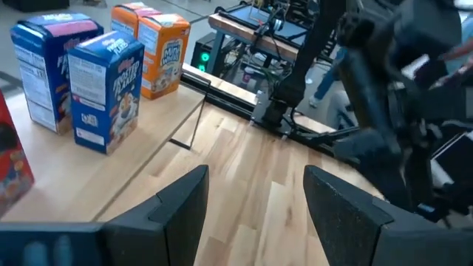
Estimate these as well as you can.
Along its longest axis, how long is the blue cereal box located at (106, 59), in centimetres? Round it.
around 13 cm
More than 4 cm wide: is that true of the blue cereal box located at (106, 59)?
Yep
Okay, the blue cereal box located at (106, 59) versus the orange box located at (127, 12): which one's closer to the camera?
Pretty sure it's the blue cereal box.
Calculate the distance from the blue cereal box located at (106, 59) to the orange box located at (127, 12). I need it in centimetres. Round it.
Approximately 16 cm.
